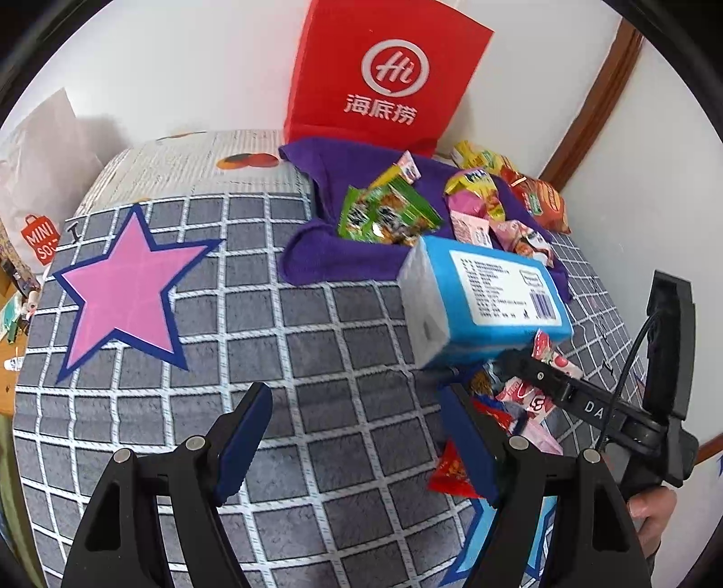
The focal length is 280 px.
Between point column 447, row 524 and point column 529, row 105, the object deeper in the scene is point column 529, row 105.
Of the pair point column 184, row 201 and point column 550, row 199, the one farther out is point column 550, row 199.
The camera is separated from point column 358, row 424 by 0.172 m.
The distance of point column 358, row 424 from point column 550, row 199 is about 0.532 m.
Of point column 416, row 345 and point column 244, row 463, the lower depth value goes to point column 244, row 463.
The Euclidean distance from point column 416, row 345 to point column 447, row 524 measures 0.136 m.
